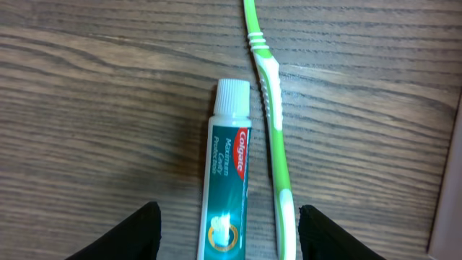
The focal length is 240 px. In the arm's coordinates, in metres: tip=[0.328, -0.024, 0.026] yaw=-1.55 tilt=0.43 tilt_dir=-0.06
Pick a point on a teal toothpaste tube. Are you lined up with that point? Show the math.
Teal toothpaste tube: pixel (224, 219)
Where the gripper would land: (228, 202)
Offset right in the image ≈ -0.002 m
Offset up in the image ≈ -0.009 m
Image right, in the arm's axes = (cos(yaw), sin(yaw)) = (cos(-1.55), sin(-1.55)) = (0.021, -1.000)
Image up, in the arm's axes = (-sin(yaw), cos(yaw)) = (1.000, 0.021)
Move = offset right × image right + offset up × image up = -0.002 × (0.021, -1.000) + (-0.009) × (1.000, 0.021) = (-0.009, 0.002) m
New position = tip + move = (0.328, -0.024) + (-0.009, 0.002) = (0.319, -0.022) m
Length of the move = √((-0.009)² + 0.002²) = 0.009 m
Lined up (within 0.02 m)? 0.009 < 0.02, so yes
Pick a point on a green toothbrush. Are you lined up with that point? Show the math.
Green toothbrush: pixel (265, 61)
Where the gripper would land: (228, 202)
Offset right in the image ≈ 0.018 m
Offset up in the image ≈ 0.068 m
Image right, in the arm's axes = (cos(yaw), sin(yaw)) = (cos(-1.55), sin(-1.55)) = (0.021, -1.000)
Image up, in the arm's axes = (-sin(yaw), cos(yaw)) = (1.000, 0.021)
Move = offset right × image right + offset up × image up = 0.018 × (0.021, -1.000) + 0.068 × (1.000, 0.021) = (0.068, -0.017) m
New position = tip + move = (0.328, -0.024) + (0.068, -0.017) = (0.396, -0.041) m
Length of the move = √(0.068² + (-0.017)²) = 0.070 m
Lined up (within 0.02 m)? 0.070 ≥ 0.02, so no
